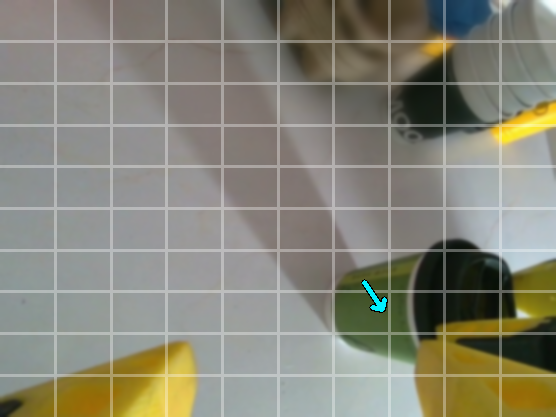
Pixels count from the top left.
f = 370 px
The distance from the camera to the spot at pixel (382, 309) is 9.5 inches.
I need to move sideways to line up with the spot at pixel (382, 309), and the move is 2.1 inches to the right.
